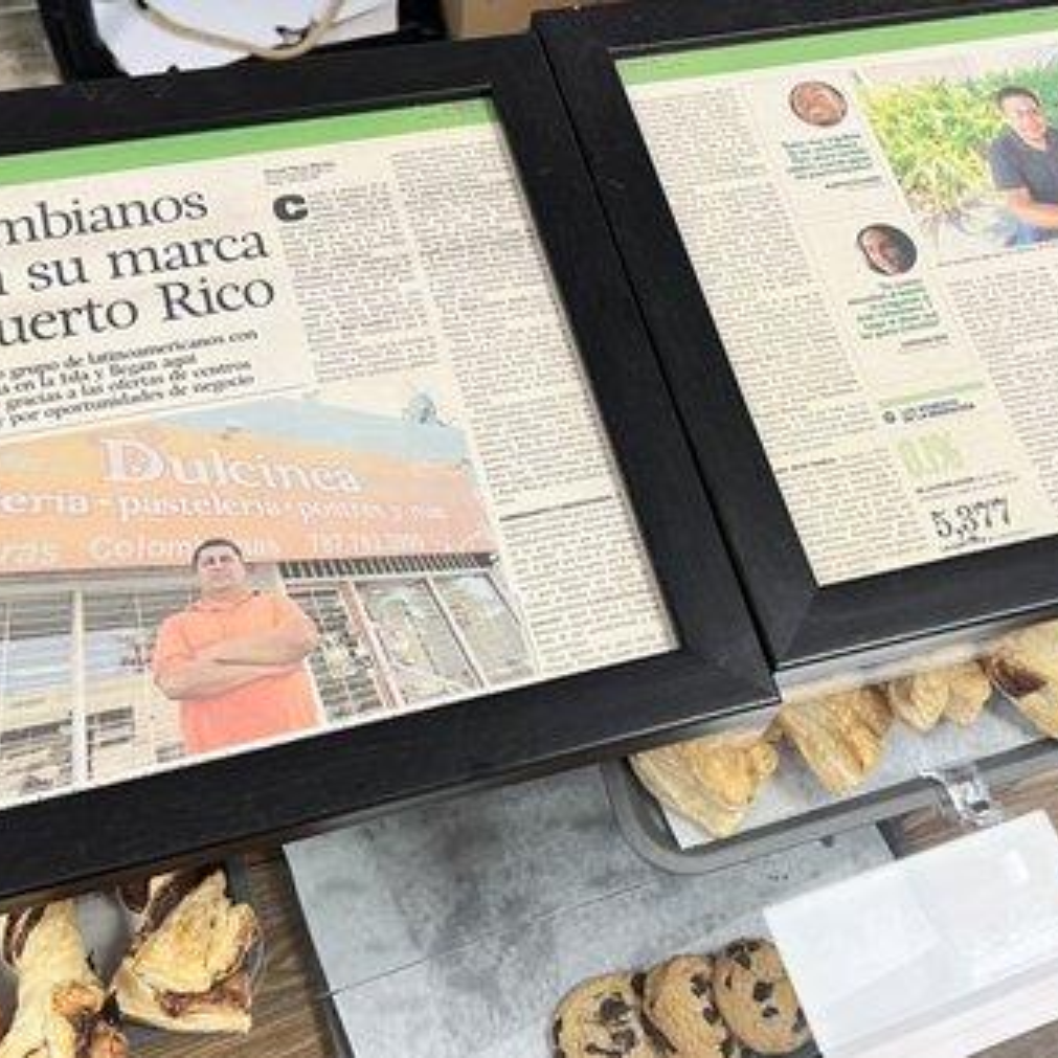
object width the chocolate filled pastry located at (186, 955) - 5.7 centimetres
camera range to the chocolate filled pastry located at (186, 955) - 84.6 centimetres
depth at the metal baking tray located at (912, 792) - 94.7 centimetres
